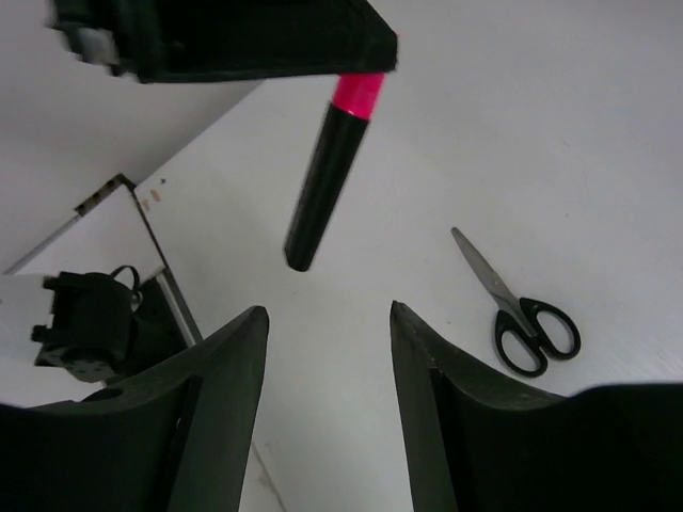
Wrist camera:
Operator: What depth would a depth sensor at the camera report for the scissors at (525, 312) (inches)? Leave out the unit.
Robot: 14.1
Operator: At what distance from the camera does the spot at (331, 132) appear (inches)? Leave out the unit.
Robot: 6.5
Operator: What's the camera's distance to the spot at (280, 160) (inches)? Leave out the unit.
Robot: 21.4
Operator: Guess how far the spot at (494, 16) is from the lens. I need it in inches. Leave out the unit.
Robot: 20.2
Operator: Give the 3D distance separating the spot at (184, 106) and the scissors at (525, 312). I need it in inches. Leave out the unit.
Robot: 21.6
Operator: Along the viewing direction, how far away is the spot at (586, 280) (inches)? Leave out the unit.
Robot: 14.0
